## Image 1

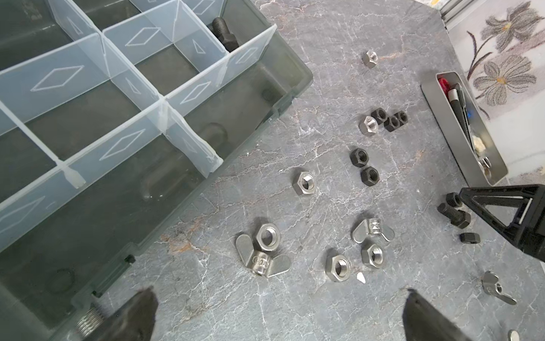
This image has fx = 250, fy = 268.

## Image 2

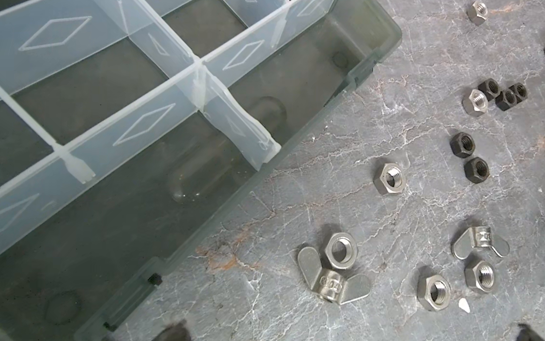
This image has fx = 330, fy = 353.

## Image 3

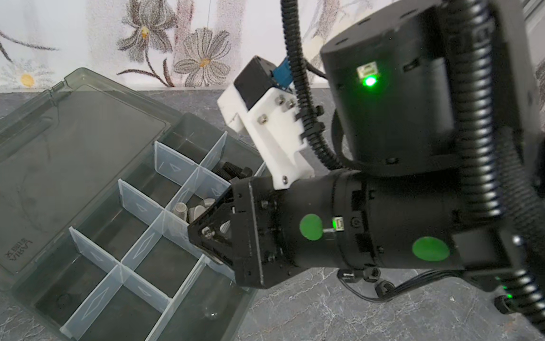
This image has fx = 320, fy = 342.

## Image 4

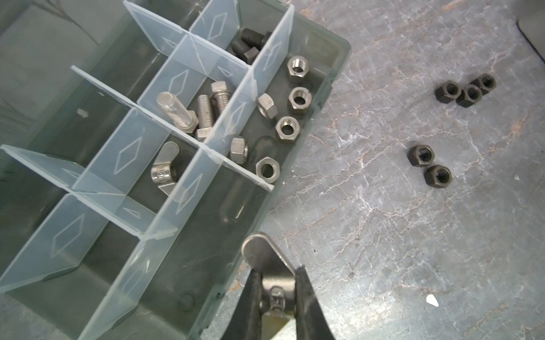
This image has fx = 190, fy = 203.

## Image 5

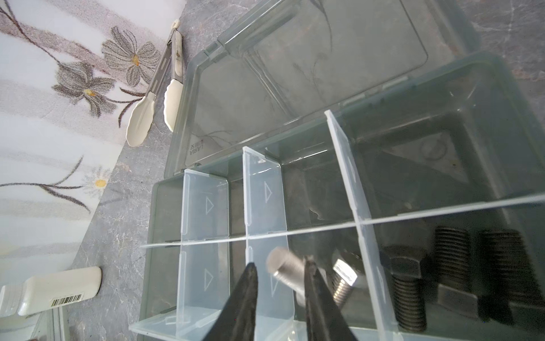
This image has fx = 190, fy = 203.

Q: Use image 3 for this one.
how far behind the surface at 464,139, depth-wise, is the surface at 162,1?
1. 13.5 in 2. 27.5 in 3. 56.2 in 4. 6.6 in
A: 1
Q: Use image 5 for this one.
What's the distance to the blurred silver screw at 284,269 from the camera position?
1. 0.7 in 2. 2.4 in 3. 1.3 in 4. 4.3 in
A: 4
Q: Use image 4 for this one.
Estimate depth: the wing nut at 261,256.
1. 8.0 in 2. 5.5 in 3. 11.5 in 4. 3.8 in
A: 4
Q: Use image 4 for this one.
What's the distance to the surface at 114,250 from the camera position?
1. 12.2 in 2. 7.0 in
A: 2
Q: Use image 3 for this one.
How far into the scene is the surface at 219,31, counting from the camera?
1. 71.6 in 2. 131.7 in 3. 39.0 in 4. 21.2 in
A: 4
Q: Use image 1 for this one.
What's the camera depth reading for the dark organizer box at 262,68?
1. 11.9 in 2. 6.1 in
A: 1
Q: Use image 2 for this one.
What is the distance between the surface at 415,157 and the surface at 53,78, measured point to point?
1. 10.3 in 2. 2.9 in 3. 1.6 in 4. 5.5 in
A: 1
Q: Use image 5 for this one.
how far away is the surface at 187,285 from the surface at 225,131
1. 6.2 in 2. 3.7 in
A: 1
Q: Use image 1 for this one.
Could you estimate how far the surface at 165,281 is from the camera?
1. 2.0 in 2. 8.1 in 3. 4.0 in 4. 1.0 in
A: 2
